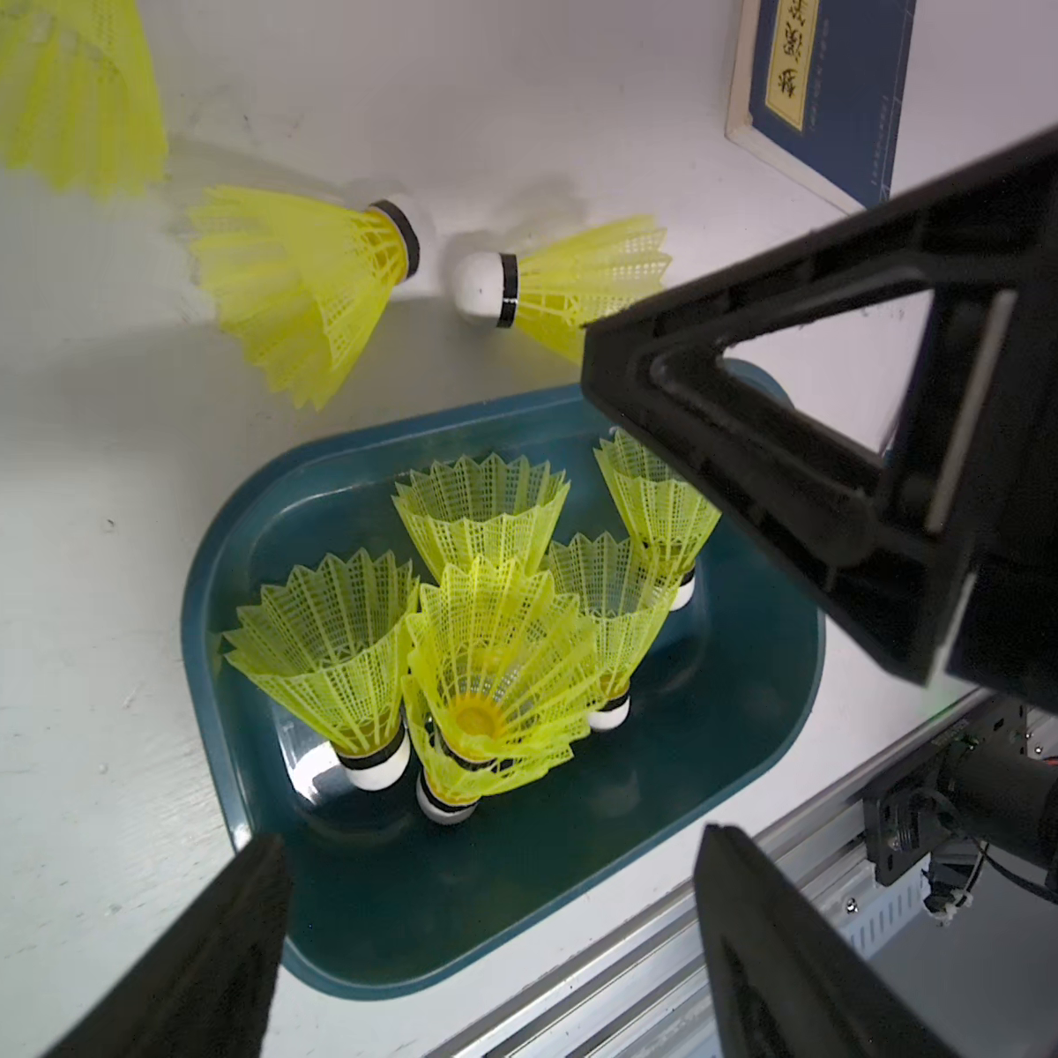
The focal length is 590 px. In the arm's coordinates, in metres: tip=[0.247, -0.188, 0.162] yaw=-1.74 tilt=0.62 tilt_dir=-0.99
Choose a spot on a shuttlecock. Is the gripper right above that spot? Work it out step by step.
Shuttlecock: pixel (345, 696)
Where the gripper would land: (357, 683)
Gap right in the image ≈ -0.002 m
Gap up in the image ≈ -0.004 m
Image right, in the arm's axes = (cos(yaw), sin(yaw)) = (cos(-1.74), sin(-1.74)) = (-0.168, -0.986)
Image up, in the arm's axes = (-sin(yaw), cos(yaw)) = (0.986, -0.168)
Move = gap right × image right + gap up × image up = -0.002 × (-0.168, -0.986) + (-0.004) × (0.986, -0.168) = (-0.004, 0.003) m
Goal = tip + move = (0.247, -0.188) + (-0.004, 0.003) = (0.243, -0.185) m
Distance to move = √((-0.004)² + 0.003²) = 0.005 m
Lined up (within 0.02 m)? 0.005 < 0.02, so yes
